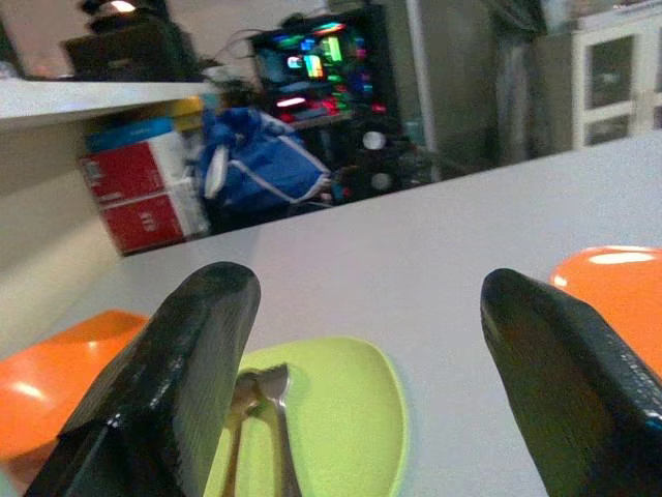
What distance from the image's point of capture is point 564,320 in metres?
0.07

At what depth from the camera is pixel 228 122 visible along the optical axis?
0.89m

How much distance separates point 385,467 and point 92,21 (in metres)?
1.09

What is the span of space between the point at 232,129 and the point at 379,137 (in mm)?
370

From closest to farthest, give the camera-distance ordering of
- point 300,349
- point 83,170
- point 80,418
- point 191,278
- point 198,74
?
point 80,418 < point 191,278 < point 300,349 < point 83,170 < point 198,74

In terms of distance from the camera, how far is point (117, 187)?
2.684ft

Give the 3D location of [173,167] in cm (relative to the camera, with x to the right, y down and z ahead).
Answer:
(-33.2, -16.2, 86.2)

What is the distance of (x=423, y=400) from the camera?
327 mm

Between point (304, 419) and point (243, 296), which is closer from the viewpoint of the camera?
point (243, 296)

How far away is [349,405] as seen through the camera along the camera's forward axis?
1.068ft

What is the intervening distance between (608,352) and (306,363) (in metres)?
0.34

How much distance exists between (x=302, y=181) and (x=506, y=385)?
32.82 inches

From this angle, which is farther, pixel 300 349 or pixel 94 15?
pixel 94 15

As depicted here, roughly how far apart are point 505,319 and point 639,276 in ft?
1.31

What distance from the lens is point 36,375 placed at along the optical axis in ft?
1.29

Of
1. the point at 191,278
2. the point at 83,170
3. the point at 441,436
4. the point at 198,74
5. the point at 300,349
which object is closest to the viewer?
the point at 191,278

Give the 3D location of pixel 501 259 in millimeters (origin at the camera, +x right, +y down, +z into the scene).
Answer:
(196, 16, 491)

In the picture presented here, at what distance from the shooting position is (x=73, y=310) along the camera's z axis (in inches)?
25.48

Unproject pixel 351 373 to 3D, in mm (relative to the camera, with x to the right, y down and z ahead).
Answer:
(14, 108, 355)

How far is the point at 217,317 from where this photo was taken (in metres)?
0.08

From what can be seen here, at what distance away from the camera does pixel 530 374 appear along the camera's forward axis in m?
0.08

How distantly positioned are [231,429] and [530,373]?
0.29m

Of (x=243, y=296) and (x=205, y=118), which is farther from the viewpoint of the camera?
(x=205, y=118)
